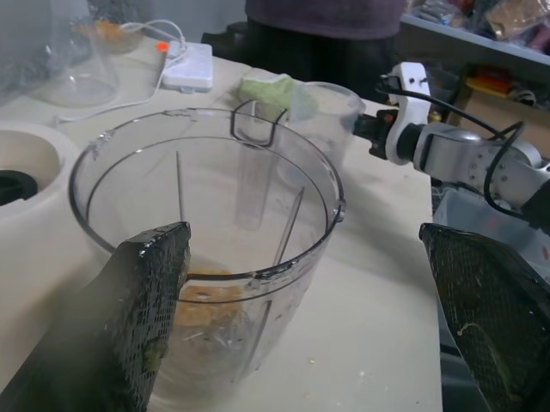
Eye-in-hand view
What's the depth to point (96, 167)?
0.163 metres.
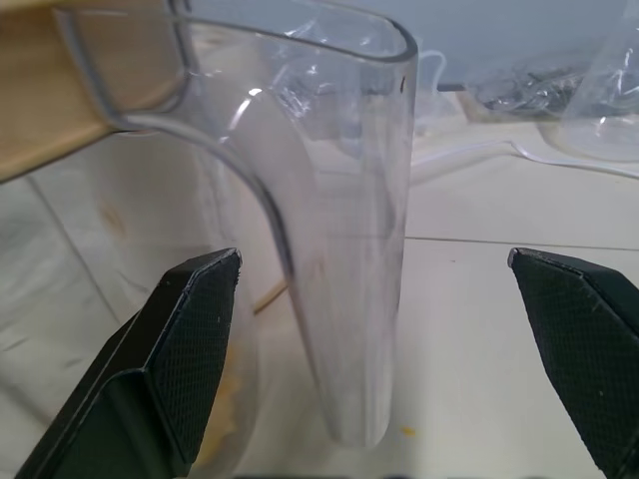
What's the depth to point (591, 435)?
0.071 metres.
